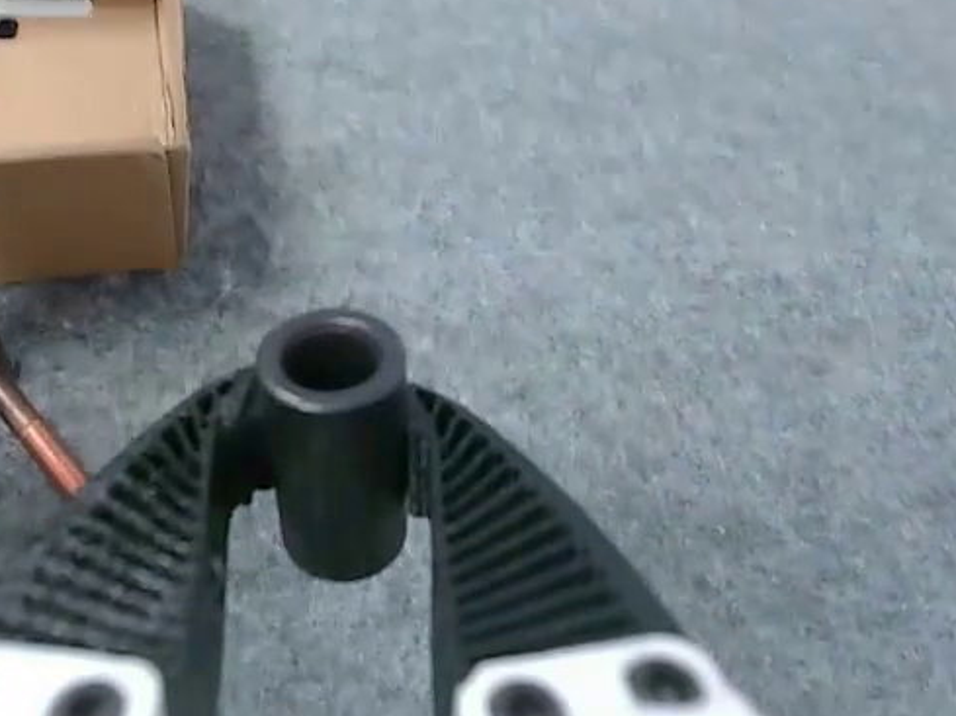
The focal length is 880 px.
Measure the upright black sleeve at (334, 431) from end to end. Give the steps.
Physical size: about 4.2 cm
Edges: (327, 309), (344, 582)
Size in pixels = sqrt((344 - 327)^2 + (582 - 309)^2) = 274 px
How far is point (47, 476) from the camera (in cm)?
28.3
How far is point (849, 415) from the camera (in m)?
0.328
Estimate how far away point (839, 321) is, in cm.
35.4
